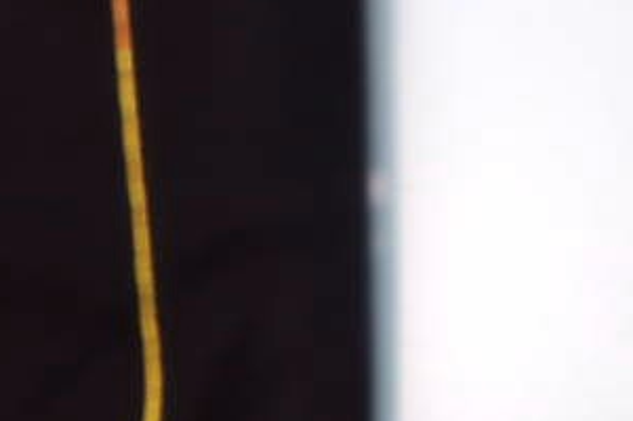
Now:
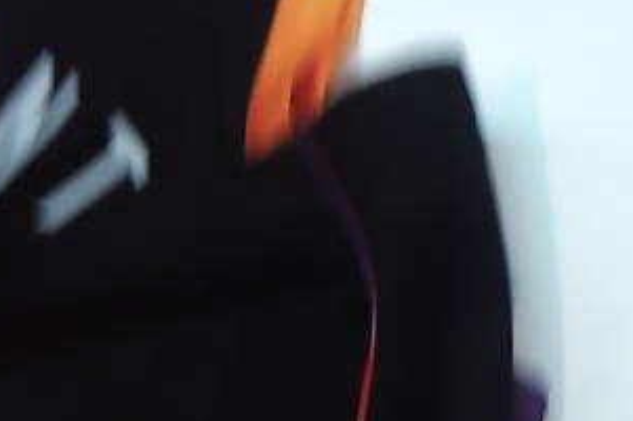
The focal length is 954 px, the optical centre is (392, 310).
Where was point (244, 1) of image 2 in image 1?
out of view
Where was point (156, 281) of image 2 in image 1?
out of view
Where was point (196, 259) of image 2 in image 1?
out of view
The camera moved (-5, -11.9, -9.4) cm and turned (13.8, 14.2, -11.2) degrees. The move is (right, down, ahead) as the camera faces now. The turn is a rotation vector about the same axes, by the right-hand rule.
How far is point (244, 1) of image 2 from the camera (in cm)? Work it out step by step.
Match in image 1: out of view, so can't triangulate
Depth ≈ 28.3 cm
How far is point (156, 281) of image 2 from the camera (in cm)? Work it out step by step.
Match in image 1: out of view, so can't triangulate
Depth ≈ 26.5 cm
